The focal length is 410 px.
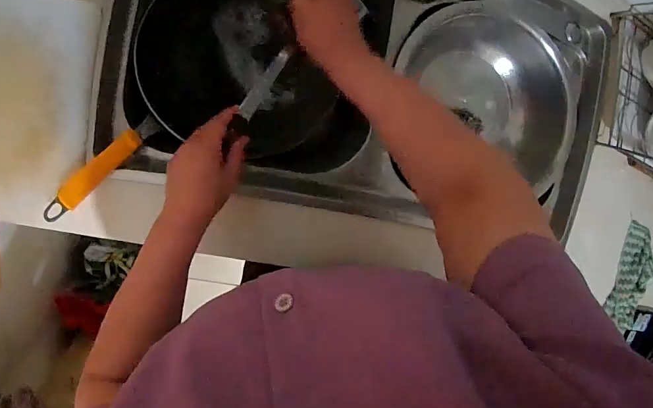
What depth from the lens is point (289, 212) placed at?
0.514 metres

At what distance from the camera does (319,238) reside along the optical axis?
500 millimetres

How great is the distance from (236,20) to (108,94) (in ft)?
0.934

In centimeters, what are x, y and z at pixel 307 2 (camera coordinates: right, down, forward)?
(-1.7, -23.8, 43.2)

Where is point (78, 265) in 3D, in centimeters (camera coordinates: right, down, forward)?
(-70.4, 15.6, 98.3)

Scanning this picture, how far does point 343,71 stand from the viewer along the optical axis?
427 millimetres

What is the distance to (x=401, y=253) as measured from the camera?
0.495m

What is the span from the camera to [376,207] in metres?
0.528

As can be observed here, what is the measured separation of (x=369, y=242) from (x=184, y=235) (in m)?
0.229

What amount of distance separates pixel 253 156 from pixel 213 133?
269mm

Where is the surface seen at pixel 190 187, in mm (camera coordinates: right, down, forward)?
(-136, -19, 389)

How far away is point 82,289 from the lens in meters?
1.027

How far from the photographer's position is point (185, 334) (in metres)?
0.276

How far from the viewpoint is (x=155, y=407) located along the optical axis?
22.1 cm

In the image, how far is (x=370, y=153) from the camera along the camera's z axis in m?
0.567
